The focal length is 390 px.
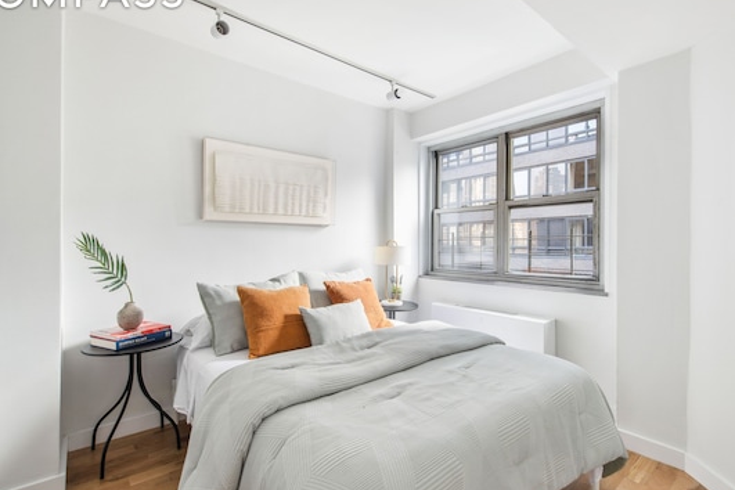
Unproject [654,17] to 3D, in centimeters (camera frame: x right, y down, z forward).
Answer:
(139, -111, 186)

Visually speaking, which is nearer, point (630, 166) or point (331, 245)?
point (630, 166)

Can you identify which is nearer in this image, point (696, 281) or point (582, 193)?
point (696, 281)

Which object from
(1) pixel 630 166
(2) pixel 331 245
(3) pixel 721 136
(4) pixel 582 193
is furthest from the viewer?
(2) pixel 331 245

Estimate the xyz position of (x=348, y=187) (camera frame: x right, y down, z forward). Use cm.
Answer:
(-18, -55, 374)

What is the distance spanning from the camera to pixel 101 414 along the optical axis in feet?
8.16

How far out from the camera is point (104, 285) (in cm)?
250

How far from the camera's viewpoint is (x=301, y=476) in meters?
1.15

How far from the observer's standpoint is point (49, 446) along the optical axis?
6.46ft

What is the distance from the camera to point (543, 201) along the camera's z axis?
325cm

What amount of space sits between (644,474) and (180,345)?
2.89 metres

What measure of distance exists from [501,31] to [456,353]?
2.09 m

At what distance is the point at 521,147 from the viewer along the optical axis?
136 inches

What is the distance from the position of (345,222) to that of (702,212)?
8.57 feet

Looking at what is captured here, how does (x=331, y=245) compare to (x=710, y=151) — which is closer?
(x=710, y=151)

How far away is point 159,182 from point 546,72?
9.59 feet

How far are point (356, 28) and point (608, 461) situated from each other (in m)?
2.80

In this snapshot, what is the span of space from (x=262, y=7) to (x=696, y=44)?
2440 millimetres

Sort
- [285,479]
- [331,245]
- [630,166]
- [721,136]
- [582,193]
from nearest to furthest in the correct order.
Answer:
[285,479] → [721,136] → [630,166] → [582,193] → [331,245]

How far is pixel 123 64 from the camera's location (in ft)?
8.40

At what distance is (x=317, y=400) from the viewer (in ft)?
5.02

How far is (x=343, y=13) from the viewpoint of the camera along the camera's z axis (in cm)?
238

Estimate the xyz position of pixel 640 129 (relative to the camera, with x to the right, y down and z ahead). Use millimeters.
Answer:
(1653, -699, 2322)
